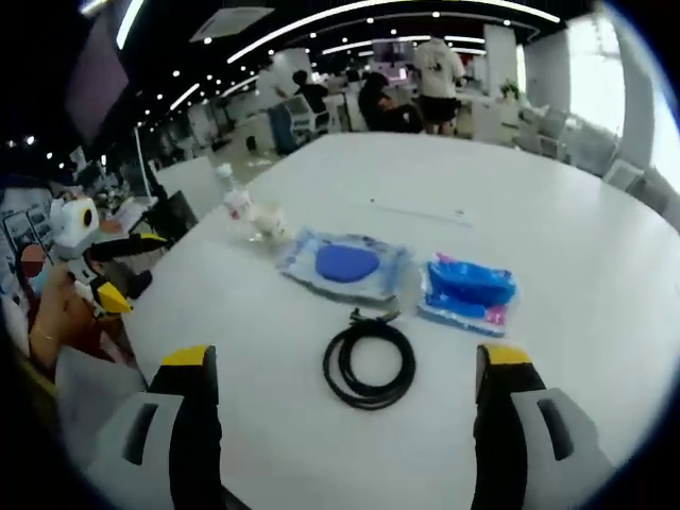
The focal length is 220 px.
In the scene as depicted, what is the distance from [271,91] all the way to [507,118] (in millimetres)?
3323

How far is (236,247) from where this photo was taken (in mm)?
467

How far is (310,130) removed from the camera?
2657 millimetres

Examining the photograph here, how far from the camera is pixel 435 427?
0.553 ft

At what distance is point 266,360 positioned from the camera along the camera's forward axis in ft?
0.865

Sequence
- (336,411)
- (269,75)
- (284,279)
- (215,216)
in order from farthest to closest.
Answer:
(269,75) → (215,216) → (284,279) → (336,411)

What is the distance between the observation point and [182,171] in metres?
1.568

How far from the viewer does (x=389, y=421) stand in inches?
7.32

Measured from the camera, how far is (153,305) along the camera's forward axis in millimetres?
372

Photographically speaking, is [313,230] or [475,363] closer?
[475,363]

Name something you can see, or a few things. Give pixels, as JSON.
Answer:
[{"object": "white desk", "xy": [595, 276]}]

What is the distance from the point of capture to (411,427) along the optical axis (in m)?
0.175

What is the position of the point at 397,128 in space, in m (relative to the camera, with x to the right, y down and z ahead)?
(0.577, -1.329, 2.124)

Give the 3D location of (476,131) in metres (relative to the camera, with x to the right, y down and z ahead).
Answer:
(1.679, -1.527, 2.205)

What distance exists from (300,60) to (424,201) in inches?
155.76

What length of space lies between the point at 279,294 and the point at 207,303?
0.506 ft

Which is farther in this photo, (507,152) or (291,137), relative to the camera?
(291,137)

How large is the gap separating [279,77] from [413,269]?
3.639m
